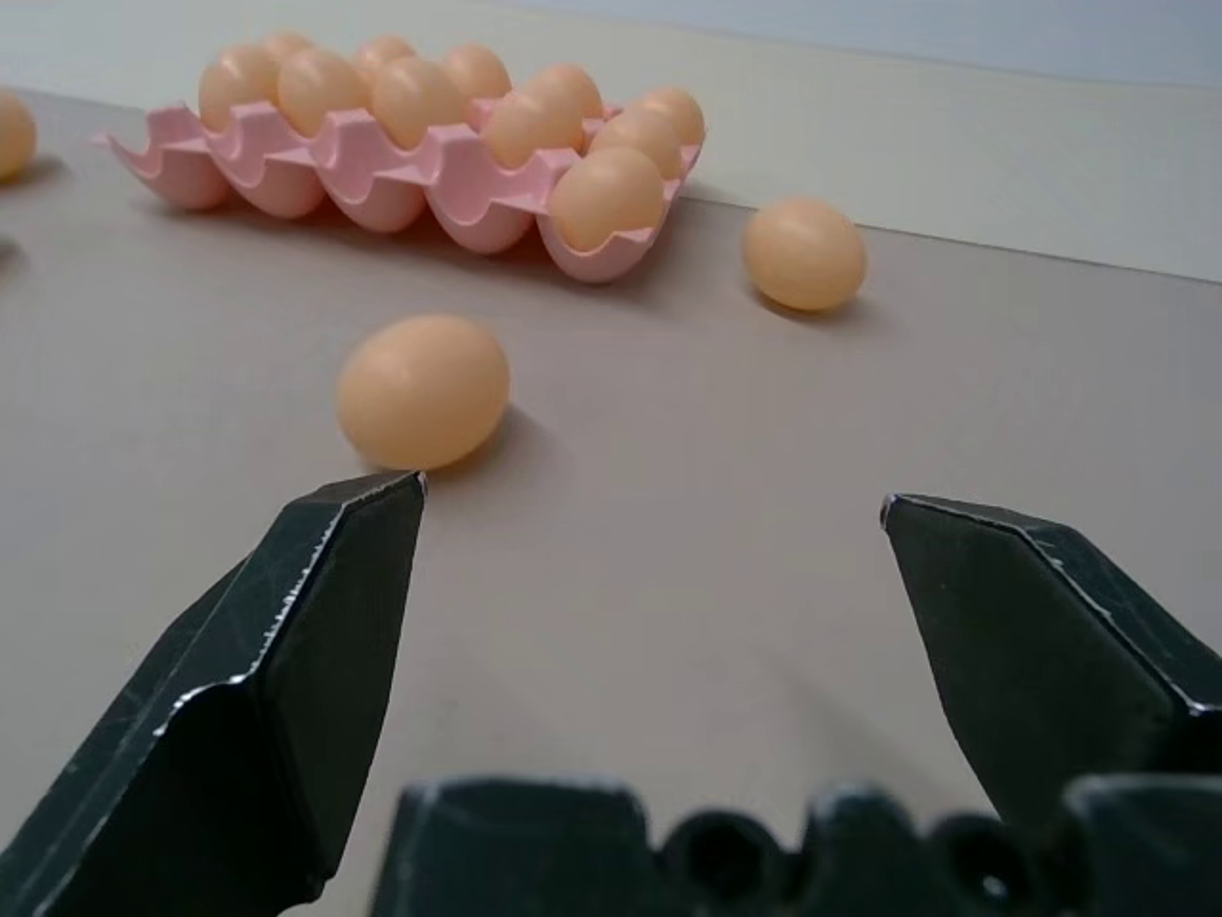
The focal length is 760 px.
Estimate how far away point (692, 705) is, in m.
0.15
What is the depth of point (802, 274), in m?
0.28
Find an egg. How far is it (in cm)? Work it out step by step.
Pixel: (422, 392)
Edges: (338, 392), (508, 392)
Size in the image = 508 - 338 = 170 px
Physical size ≈ 4.3 cm
Distance = focal length * physical size / size in the image = 760 * 4.3 / 170 = 19.2 cm
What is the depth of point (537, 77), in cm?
34.9
